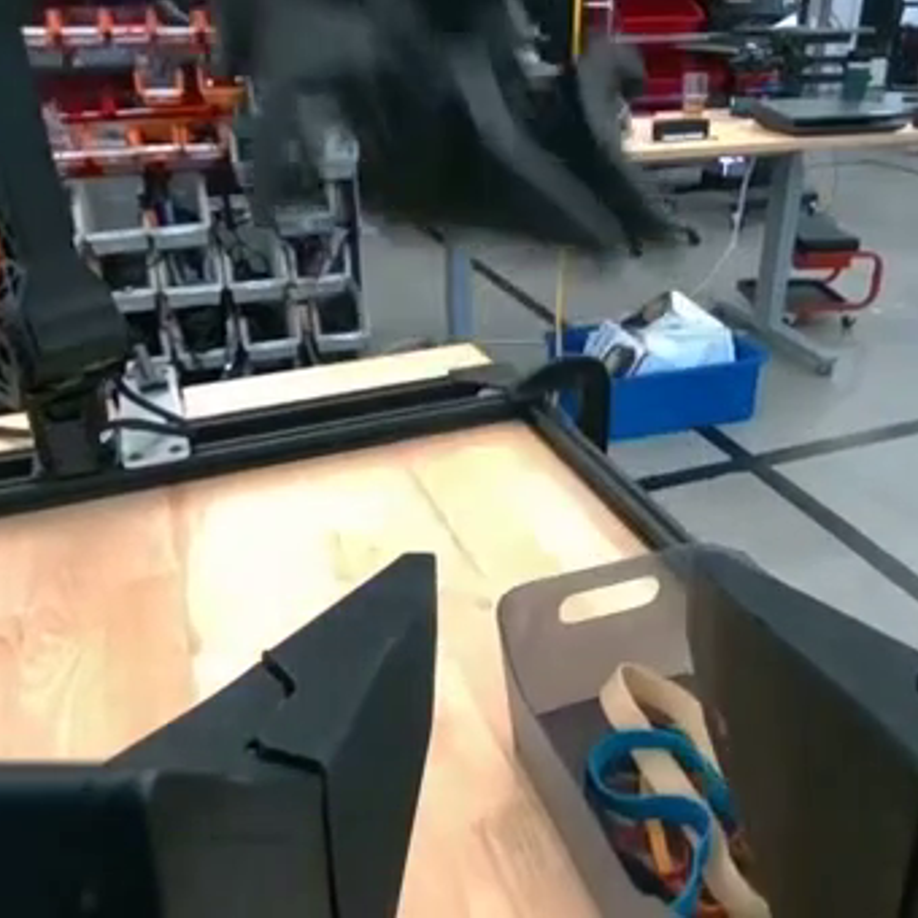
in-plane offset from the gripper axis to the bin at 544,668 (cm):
right by 2, down by 21
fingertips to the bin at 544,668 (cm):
35
